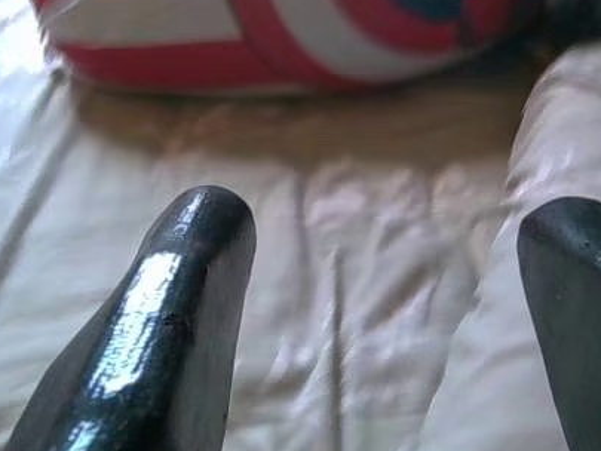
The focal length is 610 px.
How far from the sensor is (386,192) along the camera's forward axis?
614 mm

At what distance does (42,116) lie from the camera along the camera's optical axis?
2.360 feet

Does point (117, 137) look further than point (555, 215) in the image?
Yes

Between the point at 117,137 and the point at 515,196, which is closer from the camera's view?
the point at 515,196

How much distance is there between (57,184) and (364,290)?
1.118ft

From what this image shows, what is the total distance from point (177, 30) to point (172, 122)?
111mm

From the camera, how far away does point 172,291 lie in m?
0.07

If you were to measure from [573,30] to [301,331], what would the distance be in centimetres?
46.1

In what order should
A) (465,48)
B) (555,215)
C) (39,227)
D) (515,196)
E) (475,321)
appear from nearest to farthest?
1. (555,215)
2. (475,321)
3. (515,196)
4. (39,227)
5. (465,48)

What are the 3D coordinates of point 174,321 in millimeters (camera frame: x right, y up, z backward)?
(-14, -10, -66)

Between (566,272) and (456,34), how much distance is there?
63.5 cm

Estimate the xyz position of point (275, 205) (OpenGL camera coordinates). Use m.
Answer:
(-0.025, 0.021, -0.602)

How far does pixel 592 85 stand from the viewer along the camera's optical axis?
0.56 metres

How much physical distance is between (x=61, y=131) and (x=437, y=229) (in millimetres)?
439

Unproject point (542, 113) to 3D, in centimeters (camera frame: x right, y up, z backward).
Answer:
(24.6, 11.4, -58.3)

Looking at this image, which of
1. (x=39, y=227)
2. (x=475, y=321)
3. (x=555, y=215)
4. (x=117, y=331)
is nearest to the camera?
(x=117, y=331)

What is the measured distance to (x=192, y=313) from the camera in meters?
0.07

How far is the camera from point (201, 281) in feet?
0.24

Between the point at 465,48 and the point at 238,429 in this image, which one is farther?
the point at 465,48

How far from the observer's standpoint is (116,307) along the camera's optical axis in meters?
0.07

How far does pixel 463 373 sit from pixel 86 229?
38.1 centimetres

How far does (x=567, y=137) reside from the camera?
52.0 cm

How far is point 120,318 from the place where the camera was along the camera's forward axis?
0.219ft
